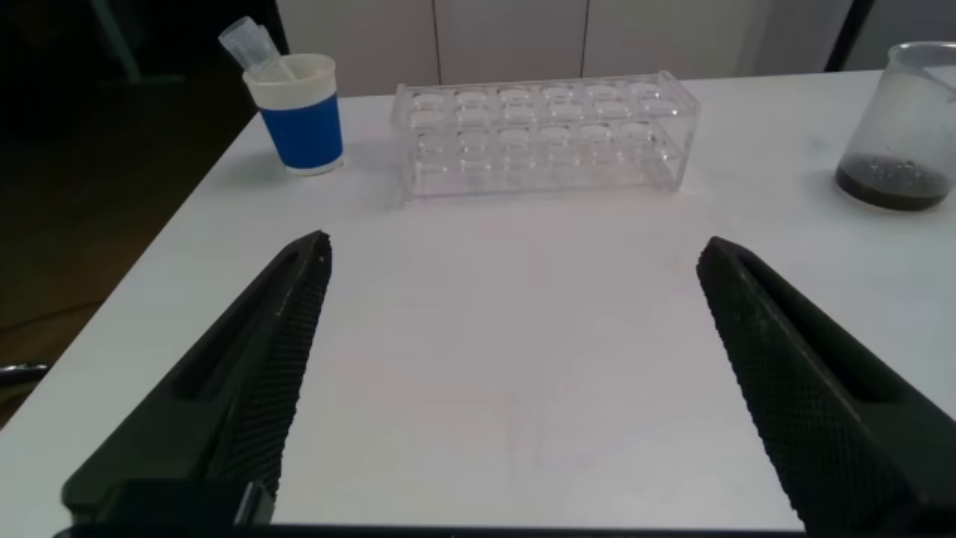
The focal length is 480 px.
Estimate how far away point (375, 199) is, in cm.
42.1
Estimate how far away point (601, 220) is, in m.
0.381
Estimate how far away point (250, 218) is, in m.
0.409
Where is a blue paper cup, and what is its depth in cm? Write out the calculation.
Location: (296, 103)
Edges: (268, 129), (337, 100)
Span in the image = √((337 - 268)² + (129 - 100)²) = 75 px
Real span ≈ 6.6 cm
Distance = focal length · real span / span in the image = 480 · 6.6 / 75 = 42.2 cm
